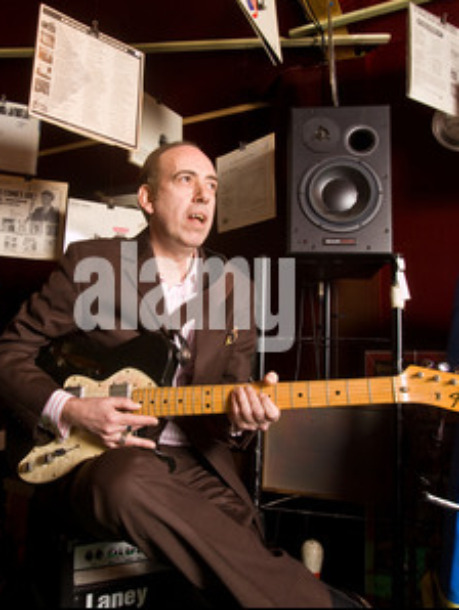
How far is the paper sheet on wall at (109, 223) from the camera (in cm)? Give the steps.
Opposite edges: (65, 216), (146, 225)
Physical size ≈ 38.2 cm
Size in pixels = √((146 - 65)² + (225 - 216)²) = 81 px
Focal length ≈ 470 px
Distance = focal length · physical size / size in pixels = 470 · 38.2 / 81 = 221.7 cm
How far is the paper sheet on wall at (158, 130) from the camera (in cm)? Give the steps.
Opposite edges: (156, 99), (139, 167)
Physical size ≈ 32.3 cm
Size in pixels = √((156 - 139)² + (167 - 99)²) = 70 px
Distance = focal length · physical size / size in pixels = 470 · 32.3 / 70 = 216.9 cm
